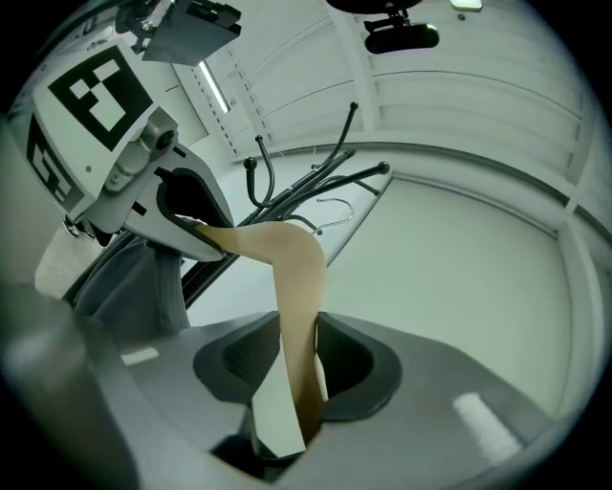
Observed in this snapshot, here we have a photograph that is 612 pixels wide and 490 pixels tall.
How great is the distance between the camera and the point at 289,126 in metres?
1.921

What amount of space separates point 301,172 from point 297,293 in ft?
5.200

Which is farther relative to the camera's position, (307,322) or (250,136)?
(250,136)

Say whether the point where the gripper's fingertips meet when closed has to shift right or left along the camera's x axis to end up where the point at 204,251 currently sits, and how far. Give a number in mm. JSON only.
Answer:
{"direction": "left", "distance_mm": 86}

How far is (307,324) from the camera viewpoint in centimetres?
10.1

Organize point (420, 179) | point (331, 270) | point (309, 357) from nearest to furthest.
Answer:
point (309, 357)
point (331, 270)
point (420, 179)

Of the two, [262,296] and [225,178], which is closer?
[262,296]

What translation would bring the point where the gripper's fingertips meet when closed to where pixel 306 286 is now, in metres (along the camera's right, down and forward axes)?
(0.008, -0.017, 0.005)

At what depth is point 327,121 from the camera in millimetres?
1500

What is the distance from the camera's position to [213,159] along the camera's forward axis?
3404 millimetres

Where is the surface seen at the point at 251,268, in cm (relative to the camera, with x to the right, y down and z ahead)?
(-29.6, 14.9, 76.4)

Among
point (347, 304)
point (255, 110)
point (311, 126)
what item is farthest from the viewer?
point (255, 110)

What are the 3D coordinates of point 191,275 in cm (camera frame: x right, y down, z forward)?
(-21.3, 6.4, 22.9)

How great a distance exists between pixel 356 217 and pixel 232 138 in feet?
13.660

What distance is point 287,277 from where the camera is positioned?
116 millimetres

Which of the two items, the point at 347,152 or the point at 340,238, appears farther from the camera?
the point at 340,238

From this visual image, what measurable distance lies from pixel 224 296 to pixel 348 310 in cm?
63.4

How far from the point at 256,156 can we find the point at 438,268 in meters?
3.423

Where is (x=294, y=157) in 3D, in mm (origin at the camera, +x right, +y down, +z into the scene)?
(-158, -1262, 1987)

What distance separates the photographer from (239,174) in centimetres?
253.5

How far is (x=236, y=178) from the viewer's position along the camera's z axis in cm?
241.9

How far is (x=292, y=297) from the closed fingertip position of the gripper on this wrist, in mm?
10

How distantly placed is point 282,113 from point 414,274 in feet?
8.506

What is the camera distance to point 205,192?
0.131 meters

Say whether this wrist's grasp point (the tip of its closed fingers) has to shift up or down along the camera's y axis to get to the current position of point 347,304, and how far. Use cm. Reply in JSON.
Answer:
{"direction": "down", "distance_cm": 23.2}

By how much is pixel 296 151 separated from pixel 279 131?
0.564 metres

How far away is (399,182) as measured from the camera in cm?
107.5
